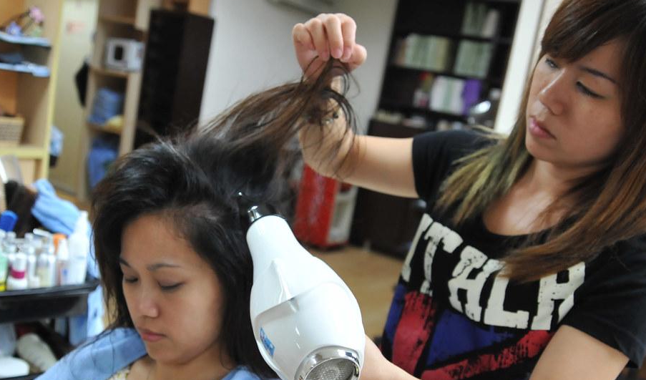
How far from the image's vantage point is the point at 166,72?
1950 millimetres

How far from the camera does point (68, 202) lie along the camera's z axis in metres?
1.76

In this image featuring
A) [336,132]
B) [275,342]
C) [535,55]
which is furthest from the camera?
[535,55]

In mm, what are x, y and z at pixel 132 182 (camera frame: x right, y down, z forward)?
(-306, -13, 942)

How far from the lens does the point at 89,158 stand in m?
2.15

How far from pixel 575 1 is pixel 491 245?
0.31 meters

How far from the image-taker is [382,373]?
1.83 feet

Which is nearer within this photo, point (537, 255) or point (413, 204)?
point (537, 255)

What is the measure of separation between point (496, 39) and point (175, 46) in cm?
138

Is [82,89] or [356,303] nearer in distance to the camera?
[356,303]

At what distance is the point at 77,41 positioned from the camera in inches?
91.2

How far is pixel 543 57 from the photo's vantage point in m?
0.76

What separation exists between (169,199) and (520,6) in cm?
95

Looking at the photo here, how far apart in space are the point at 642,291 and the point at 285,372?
469mm

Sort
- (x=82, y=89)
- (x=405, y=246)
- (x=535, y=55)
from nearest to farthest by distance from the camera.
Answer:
(x=405, y=246) → (x=535, y=55) → (x=82, y=89)

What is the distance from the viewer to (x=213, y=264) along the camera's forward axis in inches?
36.0

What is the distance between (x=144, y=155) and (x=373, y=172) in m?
0.38

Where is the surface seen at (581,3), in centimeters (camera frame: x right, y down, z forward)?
(29, -21, 70)

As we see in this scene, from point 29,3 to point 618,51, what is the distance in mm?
2080

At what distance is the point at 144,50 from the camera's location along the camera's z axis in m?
2.51

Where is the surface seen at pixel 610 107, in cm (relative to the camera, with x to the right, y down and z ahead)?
(31, -9, 67)

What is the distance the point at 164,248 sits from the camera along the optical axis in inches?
35.7
